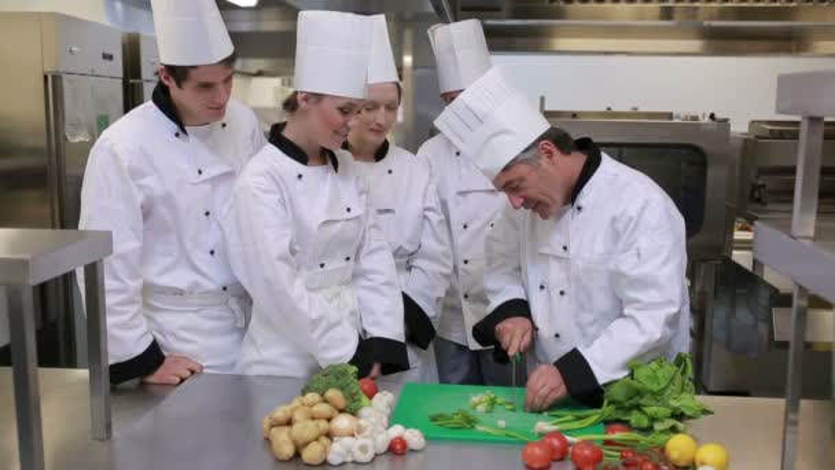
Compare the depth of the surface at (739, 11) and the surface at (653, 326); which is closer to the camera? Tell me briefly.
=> The surface at (653, 326).
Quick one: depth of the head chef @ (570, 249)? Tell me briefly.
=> About 10.4 ft.
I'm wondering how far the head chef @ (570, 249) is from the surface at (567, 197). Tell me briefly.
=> roughly 0.5 ft
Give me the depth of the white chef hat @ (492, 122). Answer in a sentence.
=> It's 10.4 ft away.
